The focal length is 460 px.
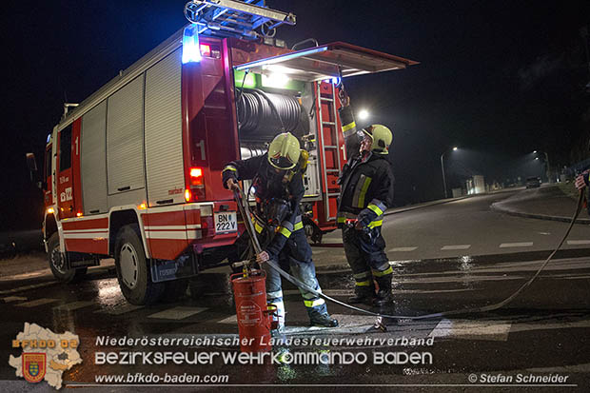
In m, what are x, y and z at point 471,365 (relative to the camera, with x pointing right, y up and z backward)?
(1.23, -1.18, -3.19)

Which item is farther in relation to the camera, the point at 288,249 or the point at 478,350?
the point at 288,249

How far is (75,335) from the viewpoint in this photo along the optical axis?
5191mm

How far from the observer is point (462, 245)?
33.4ft

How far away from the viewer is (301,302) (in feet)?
19.2

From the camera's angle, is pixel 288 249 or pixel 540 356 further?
pixel 288 249

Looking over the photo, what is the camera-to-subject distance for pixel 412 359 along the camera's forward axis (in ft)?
11.3

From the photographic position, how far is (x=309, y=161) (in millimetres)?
6953

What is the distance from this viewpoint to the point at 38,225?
191ft

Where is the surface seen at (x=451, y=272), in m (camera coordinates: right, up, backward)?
(2.40, -1.17, -7.00)

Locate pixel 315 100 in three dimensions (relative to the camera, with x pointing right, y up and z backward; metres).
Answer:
(0.32, 1.48, -7.03)

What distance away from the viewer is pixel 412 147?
6150 centimetres

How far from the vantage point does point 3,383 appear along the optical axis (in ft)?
12.3

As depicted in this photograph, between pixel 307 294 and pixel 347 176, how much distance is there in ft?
5.68

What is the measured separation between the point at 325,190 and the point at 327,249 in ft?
18.2

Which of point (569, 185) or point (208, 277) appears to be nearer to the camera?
point (208, 277)

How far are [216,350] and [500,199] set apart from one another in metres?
32.7

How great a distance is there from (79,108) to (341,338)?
643cm

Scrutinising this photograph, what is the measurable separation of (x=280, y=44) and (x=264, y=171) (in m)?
2.65

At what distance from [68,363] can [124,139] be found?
340cm

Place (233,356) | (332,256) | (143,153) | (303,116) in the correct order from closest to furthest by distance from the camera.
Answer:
(233,356), (143,153), (303,116), (332,256)

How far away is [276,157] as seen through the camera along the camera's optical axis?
4320 millimetres

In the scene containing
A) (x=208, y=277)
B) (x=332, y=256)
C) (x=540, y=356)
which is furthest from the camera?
(x=332, y=256)
